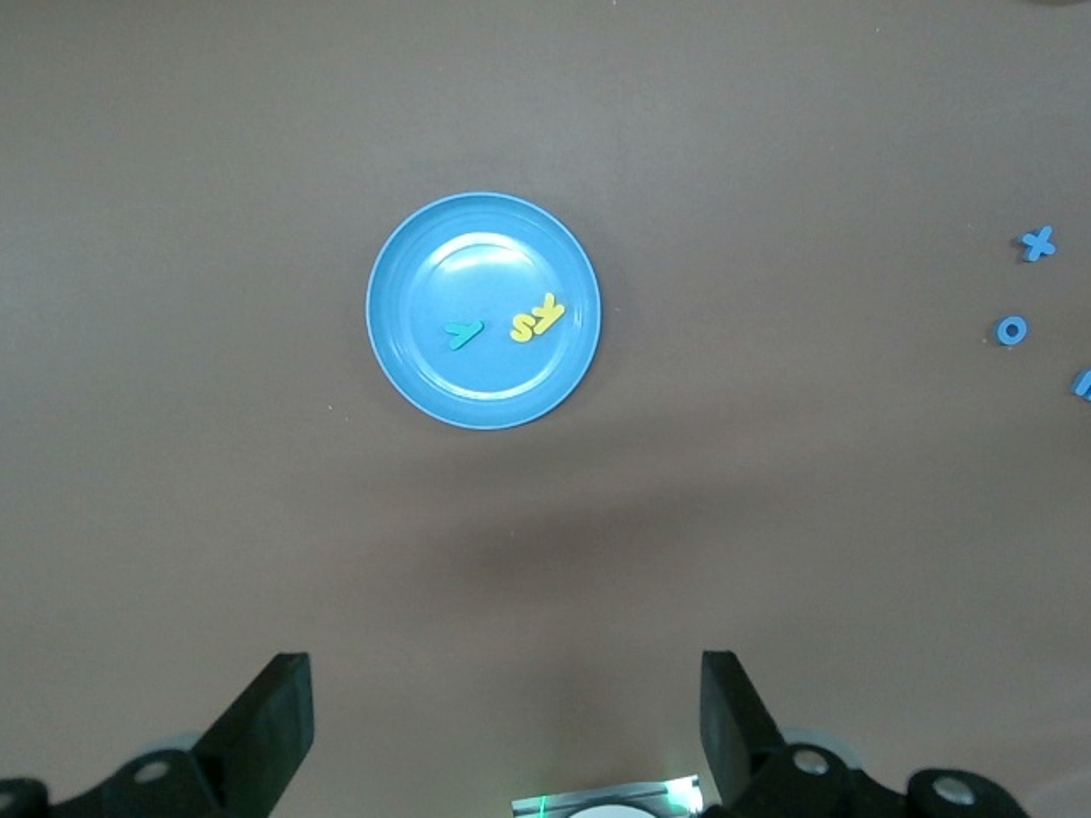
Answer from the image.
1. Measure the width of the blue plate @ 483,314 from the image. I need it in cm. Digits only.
19.5
